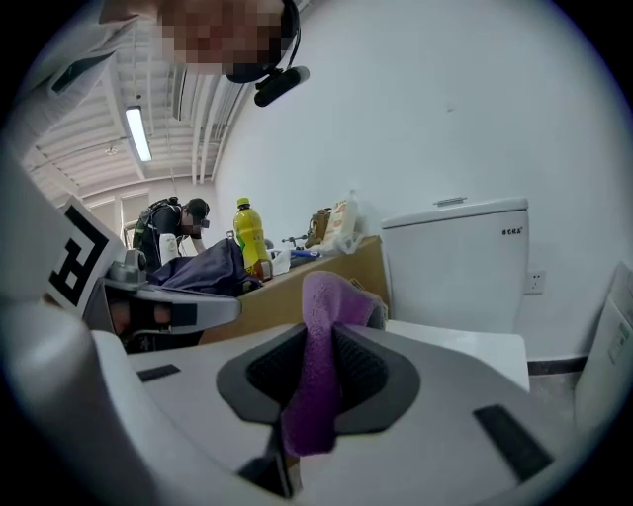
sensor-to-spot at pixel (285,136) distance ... 92.3 centimetres
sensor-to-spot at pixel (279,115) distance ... 92.8 centimetres
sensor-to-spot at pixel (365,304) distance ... 11.4 centimetres
